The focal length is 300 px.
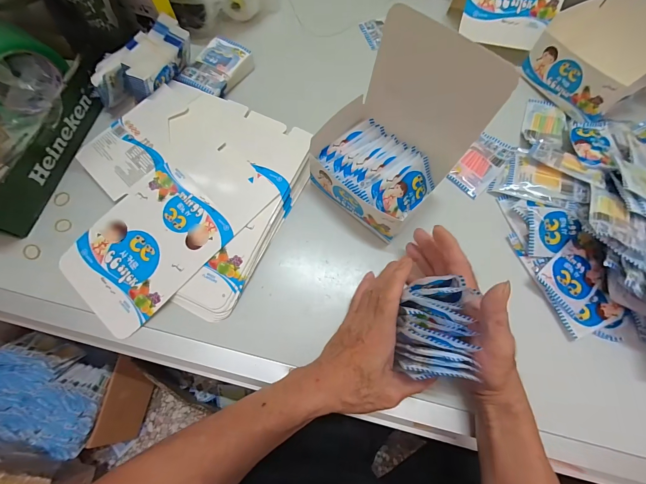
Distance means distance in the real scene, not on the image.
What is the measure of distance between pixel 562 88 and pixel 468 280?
38.0 centimetres

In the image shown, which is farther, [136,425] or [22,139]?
[136,425]

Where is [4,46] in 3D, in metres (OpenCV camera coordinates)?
(-0.353, -0.217, 0.338)

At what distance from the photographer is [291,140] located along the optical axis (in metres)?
0.411

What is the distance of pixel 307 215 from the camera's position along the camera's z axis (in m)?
0.416

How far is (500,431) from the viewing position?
284mm

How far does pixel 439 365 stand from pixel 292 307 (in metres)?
0.184

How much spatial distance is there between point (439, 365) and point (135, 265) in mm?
355

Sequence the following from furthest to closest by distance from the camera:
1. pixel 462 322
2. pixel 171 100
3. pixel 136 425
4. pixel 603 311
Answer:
pixel 136 425
pixel 171 100
pixel 603 311
pixel 462 322

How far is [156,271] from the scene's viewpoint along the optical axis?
36.8cm

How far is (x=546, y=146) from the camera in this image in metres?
0.445

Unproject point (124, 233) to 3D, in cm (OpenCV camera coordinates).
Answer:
(-24.6, -1.1, 37.7)

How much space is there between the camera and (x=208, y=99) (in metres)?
0.427

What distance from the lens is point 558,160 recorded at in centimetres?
41.3

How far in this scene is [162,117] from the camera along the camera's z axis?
16.38 inches

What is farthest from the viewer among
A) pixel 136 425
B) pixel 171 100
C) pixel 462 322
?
pixel 136 425

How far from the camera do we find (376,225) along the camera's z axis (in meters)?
0.374

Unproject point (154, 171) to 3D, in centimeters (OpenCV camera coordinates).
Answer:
(-21.8, -9.1, 39.4)

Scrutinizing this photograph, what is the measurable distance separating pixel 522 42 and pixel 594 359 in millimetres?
501

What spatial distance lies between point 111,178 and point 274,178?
8.38 inches

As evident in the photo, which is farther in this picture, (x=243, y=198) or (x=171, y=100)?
(x=171, y=100)

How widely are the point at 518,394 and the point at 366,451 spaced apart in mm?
269
